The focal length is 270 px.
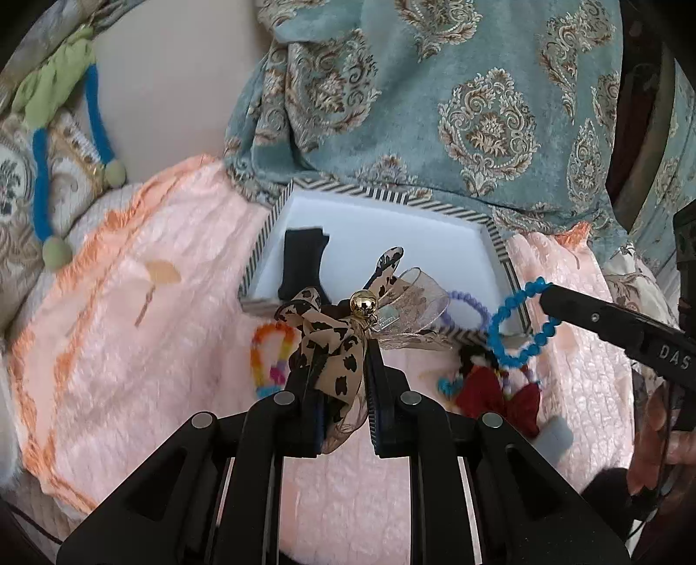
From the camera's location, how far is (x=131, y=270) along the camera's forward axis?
283 millimetres

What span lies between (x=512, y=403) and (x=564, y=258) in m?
0.355

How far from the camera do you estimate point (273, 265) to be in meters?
0.316

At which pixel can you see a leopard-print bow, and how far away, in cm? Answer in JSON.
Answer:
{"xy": [335, 343], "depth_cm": 10.4}

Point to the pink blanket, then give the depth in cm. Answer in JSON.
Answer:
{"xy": [174, 304], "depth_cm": 26.8}

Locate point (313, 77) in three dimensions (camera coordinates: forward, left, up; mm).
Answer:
(339, 51, 338)

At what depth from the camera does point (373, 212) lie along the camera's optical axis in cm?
40.4

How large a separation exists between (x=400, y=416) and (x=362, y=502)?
16.3 cm

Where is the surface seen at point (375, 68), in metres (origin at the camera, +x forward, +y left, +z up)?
(0.318, -0.048, 0.340)

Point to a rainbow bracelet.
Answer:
[272, 354]

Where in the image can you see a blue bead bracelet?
(518, 326)

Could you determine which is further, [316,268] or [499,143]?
[499,143]

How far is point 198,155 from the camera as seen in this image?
474 millimetres

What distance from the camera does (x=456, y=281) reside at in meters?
0.335

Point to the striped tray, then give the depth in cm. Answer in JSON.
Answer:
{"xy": [496, 235], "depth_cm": 36.6}

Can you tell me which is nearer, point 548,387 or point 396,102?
point 548,387

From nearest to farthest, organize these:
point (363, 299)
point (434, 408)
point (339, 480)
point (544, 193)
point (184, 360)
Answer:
point (434, 408) < point (363, 299) < point (339, 480) < point (184, 360) < point (544, 193)

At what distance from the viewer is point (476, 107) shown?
361mm

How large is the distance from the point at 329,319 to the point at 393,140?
40.8cm

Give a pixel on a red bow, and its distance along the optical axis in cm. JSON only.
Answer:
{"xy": [492, 391], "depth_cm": 21.0}

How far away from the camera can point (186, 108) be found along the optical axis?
395 millimetres

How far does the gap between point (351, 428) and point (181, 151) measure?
2.063 ft

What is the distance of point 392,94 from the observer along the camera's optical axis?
355 millimetres
